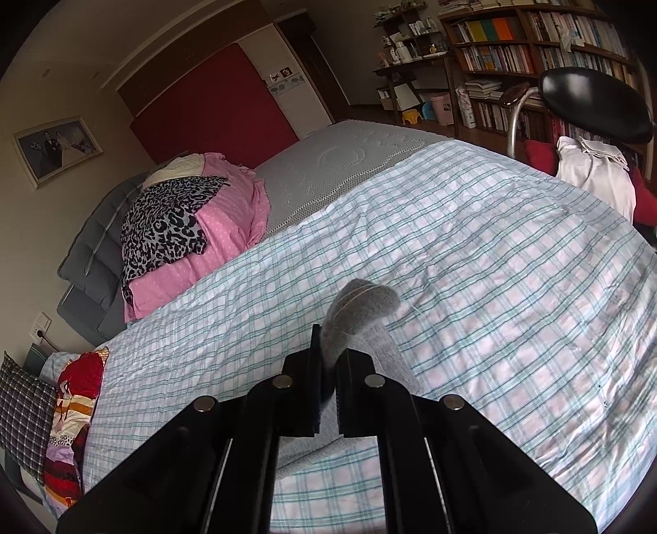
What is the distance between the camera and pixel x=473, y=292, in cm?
26.9 centimeters
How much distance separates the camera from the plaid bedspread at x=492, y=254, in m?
0.285 meters
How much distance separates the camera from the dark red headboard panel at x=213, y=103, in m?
2.425 meters
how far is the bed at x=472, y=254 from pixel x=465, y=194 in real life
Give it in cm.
14.2 centimeters
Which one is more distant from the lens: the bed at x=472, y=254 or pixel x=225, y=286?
pixel x=225, y=286
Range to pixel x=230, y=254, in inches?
37.4 inches
